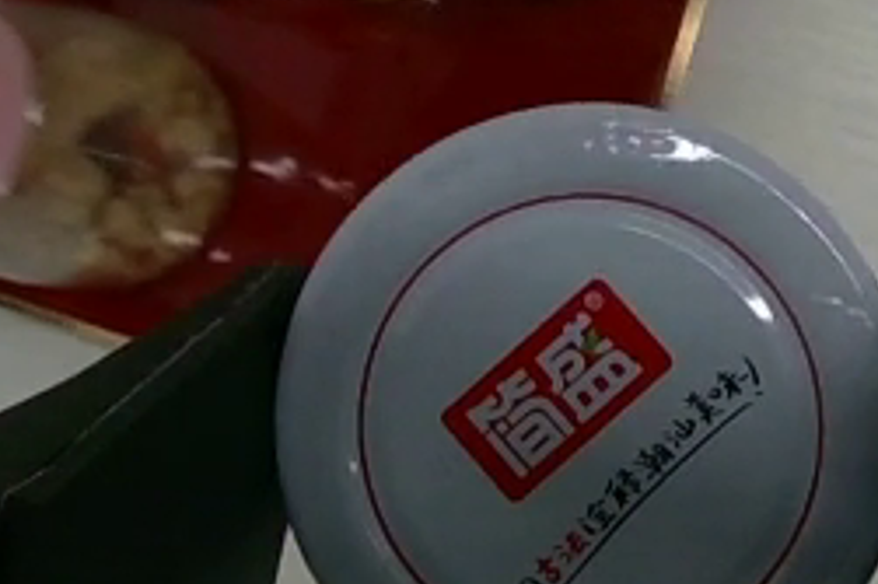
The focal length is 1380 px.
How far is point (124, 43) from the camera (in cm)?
30.1
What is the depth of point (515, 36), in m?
0.324
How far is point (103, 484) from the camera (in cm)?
9.2
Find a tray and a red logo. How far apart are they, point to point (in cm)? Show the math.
Tray: at (351, 61), depth: about 32.8 cm
Red logo: at (585, 361), depth: about 12.9 cm
Gap in the image plane: about 7.3 cm
Depth gap = 32.8 - 12.9 = 19.9 cm
Distance = sqrt(gap in the image plane^2 + depth gap^2) = sqrt(7.3^2 + 19.9^2) = 21.2 cm
